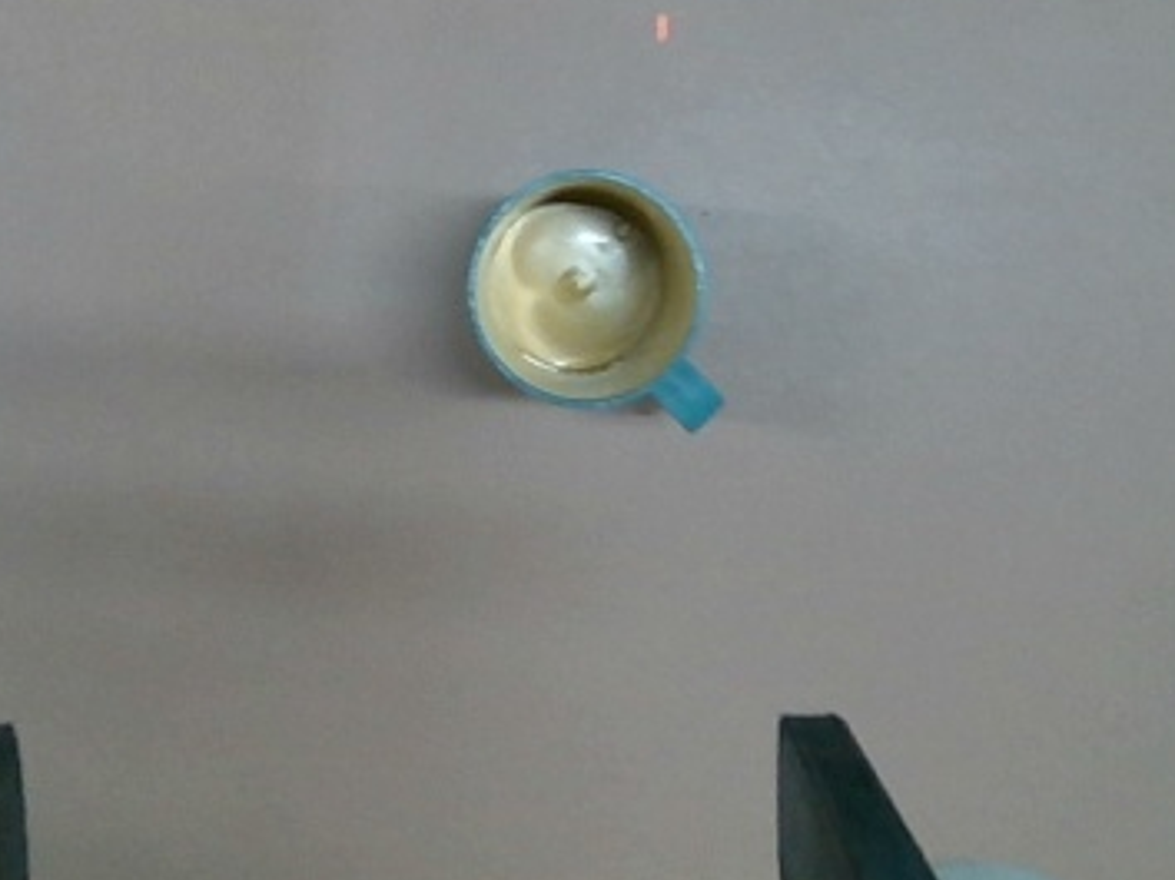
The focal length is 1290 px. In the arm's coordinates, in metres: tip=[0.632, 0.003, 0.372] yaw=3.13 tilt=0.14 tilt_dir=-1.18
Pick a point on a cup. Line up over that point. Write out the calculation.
Cup: pixel (585, 293)
Spot straight below the gripper: (501, 425)
Gap right in the image ≈ 0.035 m
Gap up in the image ≈ 0.054 m
Image right, in the arm's axes = (cos(yaw), sin(yaw)) = (cos(3.13), sin(3.13)) = (-1.000, 0.012)
Image up, in the arm's axes = (-sin(yaw), cos(yaw)) = (-0.012, -1.000)
Move = gap right * image right + gap up * image up = 0.035 * (-1.000, 0.012) + 0.054 * (-0.012, -1.000) = (-0.036, -0.054) m
New position = tip + move = (0.632, 0.003) + (-0.036, -0.054) = (0.596, -0.051) m
Distance to move = sqrt((-0.036)^2 + (-0.054)^2) = 0.065 m
Lined up before the move (within 0.02 m)? 0.065 >= 0.02, so no
